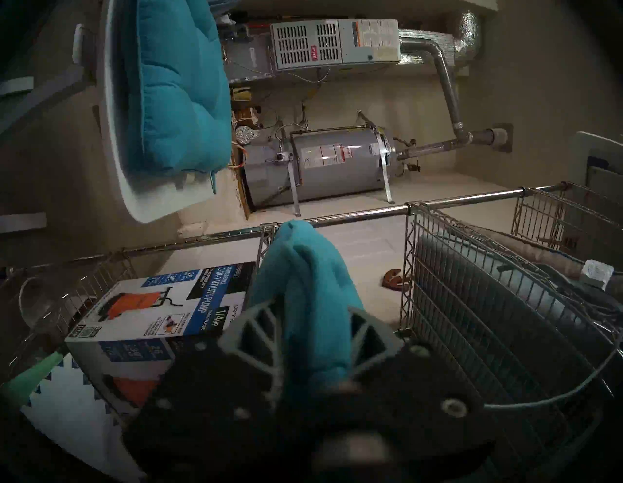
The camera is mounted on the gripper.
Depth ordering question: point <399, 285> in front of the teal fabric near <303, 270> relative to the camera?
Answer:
no
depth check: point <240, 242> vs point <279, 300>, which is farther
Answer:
point <240, 242>
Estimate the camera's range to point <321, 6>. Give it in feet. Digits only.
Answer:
5.7
